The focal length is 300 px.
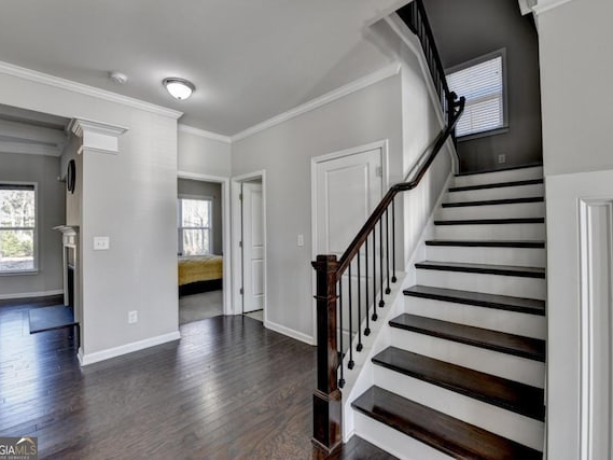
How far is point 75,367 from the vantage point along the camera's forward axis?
2.82 m

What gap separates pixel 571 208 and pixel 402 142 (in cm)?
166

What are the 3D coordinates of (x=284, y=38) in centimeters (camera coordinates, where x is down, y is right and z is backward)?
(-145, -16, -225)

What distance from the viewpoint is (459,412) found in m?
1.59

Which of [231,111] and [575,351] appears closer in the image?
[575,351]

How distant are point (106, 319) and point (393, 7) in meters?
3.68

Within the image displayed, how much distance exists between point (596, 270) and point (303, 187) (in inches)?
105

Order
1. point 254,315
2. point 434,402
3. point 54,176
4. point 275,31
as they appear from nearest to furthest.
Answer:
1. point 434,402
2. point 275,31
3. point 254,315
4. point 54,176

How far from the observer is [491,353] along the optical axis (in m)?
1.68

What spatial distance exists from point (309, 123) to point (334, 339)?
2445 millimetres

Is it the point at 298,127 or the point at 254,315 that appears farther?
the point at 254,315

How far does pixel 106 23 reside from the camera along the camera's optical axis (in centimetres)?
207

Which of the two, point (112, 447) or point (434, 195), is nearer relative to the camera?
point (112, 447)

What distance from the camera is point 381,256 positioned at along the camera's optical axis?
241cm

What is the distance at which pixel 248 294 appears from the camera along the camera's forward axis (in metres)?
4.54

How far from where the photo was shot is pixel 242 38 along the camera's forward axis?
2.25 m

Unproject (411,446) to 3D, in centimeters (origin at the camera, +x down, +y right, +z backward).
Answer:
(117, 57, -159)

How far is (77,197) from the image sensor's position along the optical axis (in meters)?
3.24

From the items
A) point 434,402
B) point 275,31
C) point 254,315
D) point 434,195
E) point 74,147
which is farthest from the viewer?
point 254,315

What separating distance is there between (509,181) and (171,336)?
408 centimetres

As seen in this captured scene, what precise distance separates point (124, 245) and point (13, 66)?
69.2 inches

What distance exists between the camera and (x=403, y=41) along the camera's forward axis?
2.43 meters

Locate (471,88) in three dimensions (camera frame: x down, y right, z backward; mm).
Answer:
(-2072, 2425, -4297)
